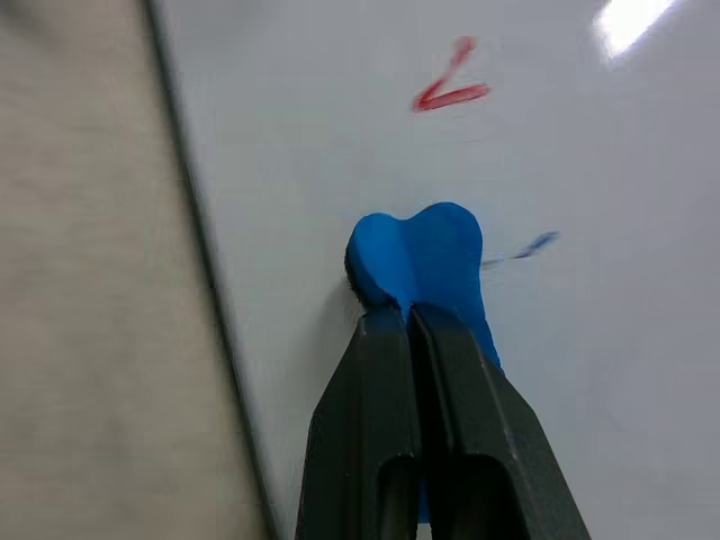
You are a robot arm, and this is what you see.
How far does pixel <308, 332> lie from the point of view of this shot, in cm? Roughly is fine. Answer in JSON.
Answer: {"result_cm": 12}
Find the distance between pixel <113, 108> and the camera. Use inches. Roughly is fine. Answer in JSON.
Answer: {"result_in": 6}
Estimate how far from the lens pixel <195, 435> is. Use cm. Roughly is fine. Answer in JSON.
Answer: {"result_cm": 12}
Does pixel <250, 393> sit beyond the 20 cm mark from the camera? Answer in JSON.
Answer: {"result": false}
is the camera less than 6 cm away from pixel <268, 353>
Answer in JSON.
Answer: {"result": false}
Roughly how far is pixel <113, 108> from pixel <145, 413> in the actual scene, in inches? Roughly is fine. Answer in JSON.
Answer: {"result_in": 4}
